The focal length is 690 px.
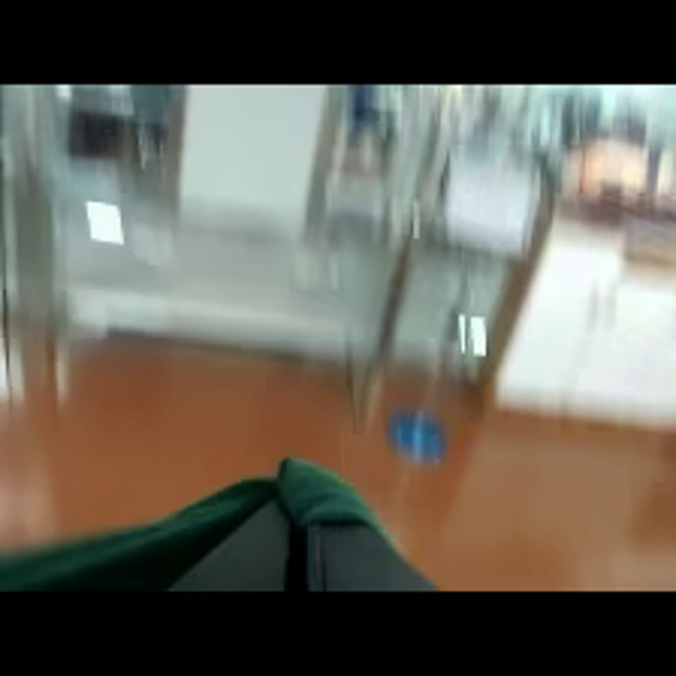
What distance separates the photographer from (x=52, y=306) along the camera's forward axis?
4.544 feet

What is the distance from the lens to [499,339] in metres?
1.571

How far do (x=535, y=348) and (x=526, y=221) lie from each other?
28.1 centimetres

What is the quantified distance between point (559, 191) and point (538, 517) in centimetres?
71.6

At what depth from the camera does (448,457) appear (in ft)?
4.053

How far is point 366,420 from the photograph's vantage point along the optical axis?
4.218ft

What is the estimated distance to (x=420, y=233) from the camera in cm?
148.1

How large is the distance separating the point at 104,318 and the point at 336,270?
0.509 metres

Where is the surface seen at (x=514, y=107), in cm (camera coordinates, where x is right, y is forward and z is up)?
(44.0, 138.2, 53.6)

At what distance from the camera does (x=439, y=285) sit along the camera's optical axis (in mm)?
1529

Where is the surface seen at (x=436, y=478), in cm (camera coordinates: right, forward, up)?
(24.2, 117.4, -17.4)

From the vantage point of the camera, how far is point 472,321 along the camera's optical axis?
62.09 inches

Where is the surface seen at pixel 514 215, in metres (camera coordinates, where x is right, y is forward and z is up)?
(0.471, 1.477, 0.342)

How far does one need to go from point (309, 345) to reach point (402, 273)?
26.3cm

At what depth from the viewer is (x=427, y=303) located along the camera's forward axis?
1545 mm

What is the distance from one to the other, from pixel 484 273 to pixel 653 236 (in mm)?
347

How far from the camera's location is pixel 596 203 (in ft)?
4.786

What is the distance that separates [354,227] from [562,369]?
1.884 feet
